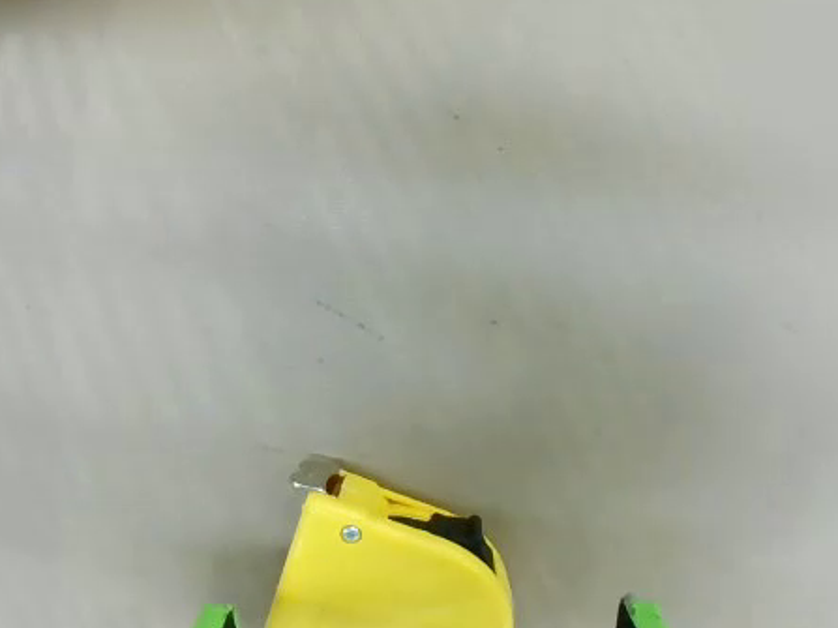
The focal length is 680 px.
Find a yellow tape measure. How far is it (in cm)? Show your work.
Location: (389, 615)
Edges: (280, 578), (513, 625)
Size in the image = √((513 − 280)² + (625 − 578)²) = 238 px
Physical size ≈ 5.4 cm
Distance from the camera = focal length × physical size / size in the image = 680 × 5.4 / 238 = 15.4 cm
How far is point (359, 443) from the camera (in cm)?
15.9
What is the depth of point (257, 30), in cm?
13.0
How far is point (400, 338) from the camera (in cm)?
15.1
